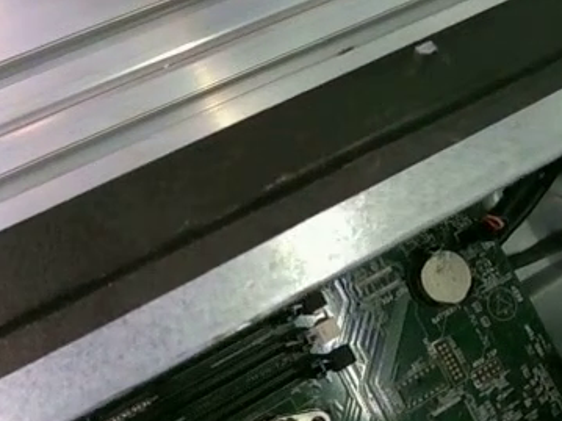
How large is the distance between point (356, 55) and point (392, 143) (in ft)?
0.710

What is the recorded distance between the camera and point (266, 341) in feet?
0.687

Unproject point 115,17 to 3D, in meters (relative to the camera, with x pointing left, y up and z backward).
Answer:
(0.066, 0.077, -0.245)

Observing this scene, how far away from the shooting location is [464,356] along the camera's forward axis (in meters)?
0.234

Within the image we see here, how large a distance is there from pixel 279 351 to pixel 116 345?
0.516ft

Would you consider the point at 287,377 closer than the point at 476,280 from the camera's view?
Yes

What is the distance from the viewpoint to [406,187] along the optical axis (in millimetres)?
68

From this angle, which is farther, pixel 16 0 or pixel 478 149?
pixel 16 0

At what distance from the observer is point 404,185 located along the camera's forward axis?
68 millimetres

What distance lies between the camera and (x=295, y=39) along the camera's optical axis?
268 mm

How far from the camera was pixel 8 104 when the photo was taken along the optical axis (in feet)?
0.738

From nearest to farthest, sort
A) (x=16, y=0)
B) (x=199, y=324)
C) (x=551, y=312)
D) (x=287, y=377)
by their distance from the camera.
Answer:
(x=199, y=324) < (x=287, y=377) < (x=16, y=0) < (x=551, y=312)

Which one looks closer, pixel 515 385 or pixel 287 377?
pixel 287 377

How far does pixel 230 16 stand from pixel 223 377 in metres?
0.148

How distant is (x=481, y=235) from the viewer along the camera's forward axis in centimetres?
23.9

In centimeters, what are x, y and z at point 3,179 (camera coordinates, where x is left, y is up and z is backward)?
(10.2, 1.2, -21.9)

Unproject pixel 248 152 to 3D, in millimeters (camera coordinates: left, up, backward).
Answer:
(3, 6, -62)

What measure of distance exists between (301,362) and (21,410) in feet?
0.540

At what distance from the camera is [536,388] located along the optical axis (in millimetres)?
240

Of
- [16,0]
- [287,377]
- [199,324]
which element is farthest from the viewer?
[16,0]

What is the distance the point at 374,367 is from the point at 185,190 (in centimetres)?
17.7

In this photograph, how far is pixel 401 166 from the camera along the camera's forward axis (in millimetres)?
68
